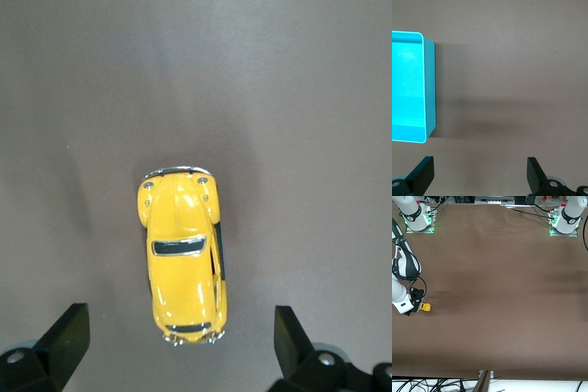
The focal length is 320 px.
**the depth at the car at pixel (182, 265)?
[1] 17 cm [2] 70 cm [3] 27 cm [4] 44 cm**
[1] 17 cm

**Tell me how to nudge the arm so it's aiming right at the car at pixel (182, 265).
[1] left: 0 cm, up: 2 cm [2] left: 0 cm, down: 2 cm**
[1] left: 0 cm, up: 2 cm

